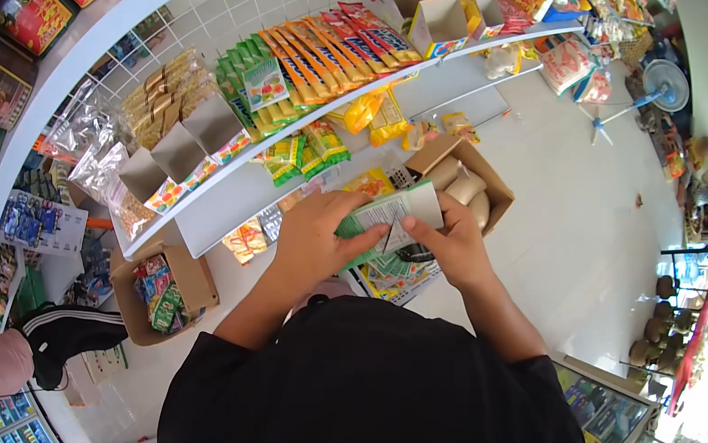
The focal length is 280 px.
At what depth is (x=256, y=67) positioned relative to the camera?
0.479m

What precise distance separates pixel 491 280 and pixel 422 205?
114 mm

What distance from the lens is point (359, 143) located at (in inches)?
33.93

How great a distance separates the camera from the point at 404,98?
1.407 metres

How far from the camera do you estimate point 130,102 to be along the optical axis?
414 millimetres

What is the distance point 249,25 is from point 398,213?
0.579 m

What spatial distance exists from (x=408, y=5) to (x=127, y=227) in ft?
2.638

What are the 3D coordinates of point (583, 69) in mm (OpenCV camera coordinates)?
(1720, -1199, 1306)

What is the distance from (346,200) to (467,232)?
0.421 feet

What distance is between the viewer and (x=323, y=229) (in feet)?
0.885

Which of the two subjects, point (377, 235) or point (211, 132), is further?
point (211, 132)

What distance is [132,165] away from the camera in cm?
38.3

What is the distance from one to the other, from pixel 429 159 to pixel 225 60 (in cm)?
65.3

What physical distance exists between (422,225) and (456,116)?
125.3cm

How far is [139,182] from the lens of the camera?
1.288 feet

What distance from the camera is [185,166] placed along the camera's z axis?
474mm

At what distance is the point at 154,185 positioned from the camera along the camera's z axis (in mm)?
405

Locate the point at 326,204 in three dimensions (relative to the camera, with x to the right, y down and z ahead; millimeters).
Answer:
(-27, -17, 278)

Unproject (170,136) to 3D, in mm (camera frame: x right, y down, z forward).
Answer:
(-324, -154, 395)
